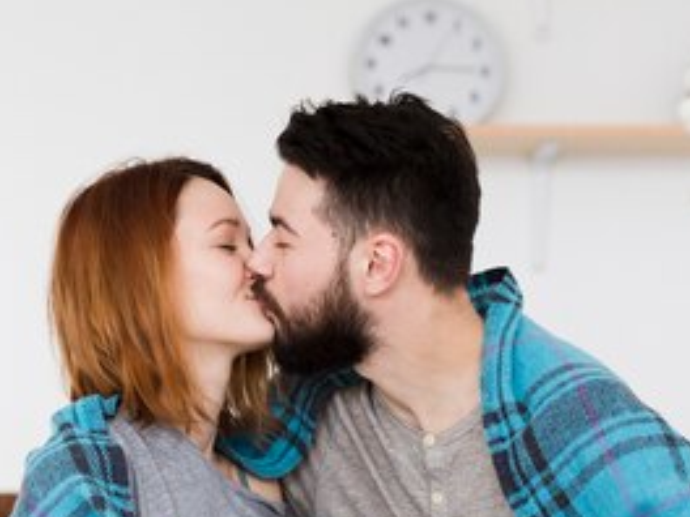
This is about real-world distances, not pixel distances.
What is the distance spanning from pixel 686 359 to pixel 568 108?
1.66 ft

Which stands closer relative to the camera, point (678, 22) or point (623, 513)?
point (623, 513)

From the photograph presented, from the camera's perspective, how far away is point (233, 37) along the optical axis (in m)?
3.58

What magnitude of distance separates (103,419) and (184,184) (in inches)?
12.7

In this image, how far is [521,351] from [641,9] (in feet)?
5.27

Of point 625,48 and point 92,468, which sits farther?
point 625,48

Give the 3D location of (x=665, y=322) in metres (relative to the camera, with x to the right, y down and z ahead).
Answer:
(0.59, 0.12, 3.63)

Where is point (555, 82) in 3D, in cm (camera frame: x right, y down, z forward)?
(38, -32, 364)

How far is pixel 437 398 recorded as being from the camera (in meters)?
2.27

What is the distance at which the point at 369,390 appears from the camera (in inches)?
92.3

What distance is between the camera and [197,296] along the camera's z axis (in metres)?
2.25

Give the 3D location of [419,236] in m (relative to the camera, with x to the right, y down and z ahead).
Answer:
(0.09, -0.03, 2.32)

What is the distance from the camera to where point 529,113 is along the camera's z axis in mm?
3624

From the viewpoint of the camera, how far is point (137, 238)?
2.26 m

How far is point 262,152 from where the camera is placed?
3.56 meters

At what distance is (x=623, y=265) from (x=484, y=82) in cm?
42

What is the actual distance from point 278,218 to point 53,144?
1.28 meters

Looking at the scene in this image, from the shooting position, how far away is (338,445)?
2.34 metres

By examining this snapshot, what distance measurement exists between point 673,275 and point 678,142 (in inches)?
11.2

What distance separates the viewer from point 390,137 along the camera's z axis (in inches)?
91.7
